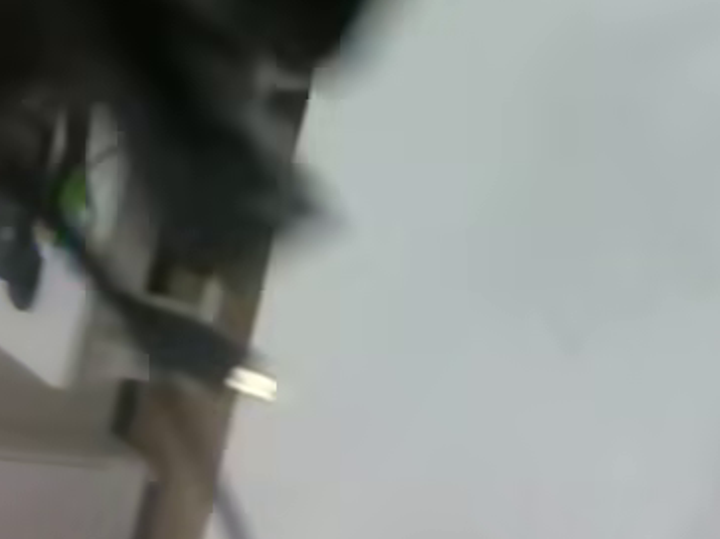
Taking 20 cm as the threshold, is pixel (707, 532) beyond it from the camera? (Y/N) Y
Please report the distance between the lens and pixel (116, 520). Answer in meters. It's 2.889 m away.
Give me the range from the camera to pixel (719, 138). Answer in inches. Roughly 18.7 in.
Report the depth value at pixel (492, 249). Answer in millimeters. About 600 mm from the camera.
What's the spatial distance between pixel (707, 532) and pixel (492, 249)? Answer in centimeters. Roughly 19.6 cm in a straight line.
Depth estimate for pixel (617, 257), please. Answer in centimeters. Somewhere near 51.7 cm.
